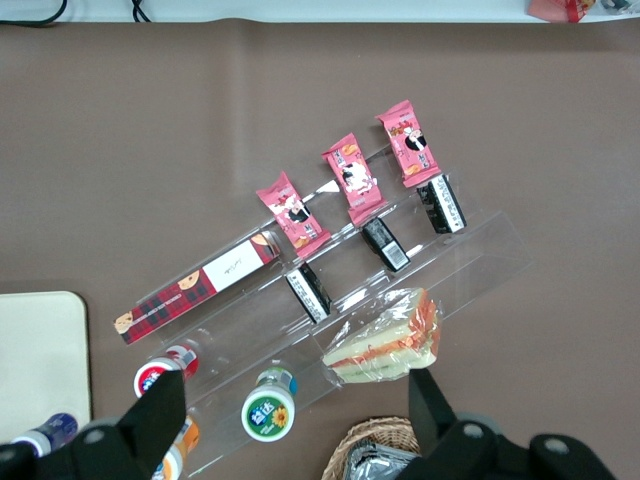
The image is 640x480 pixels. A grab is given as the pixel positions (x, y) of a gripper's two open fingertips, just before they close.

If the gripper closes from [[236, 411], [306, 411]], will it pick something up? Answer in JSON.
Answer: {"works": true}

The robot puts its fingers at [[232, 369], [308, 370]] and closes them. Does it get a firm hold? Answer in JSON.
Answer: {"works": false, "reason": "misses"}

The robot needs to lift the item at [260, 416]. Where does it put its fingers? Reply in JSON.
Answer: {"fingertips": [[238, 395], [303, 415]]}

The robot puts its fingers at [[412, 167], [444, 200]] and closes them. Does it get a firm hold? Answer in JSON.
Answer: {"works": false, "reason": "finger_hits_object"}

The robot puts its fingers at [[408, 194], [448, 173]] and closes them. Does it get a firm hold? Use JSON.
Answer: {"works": true}

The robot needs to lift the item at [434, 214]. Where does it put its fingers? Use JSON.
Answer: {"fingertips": [[422, 222], [455, 189]]}

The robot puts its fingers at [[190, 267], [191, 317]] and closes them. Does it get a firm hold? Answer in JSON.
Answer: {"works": true}

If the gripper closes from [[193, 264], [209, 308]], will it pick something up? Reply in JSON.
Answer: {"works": true}

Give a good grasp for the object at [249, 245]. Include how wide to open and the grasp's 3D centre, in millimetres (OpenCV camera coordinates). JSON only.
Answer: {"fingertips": [[191, 266], [214, 304]], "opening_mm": 64, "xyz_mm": [-177, 66, 563]}

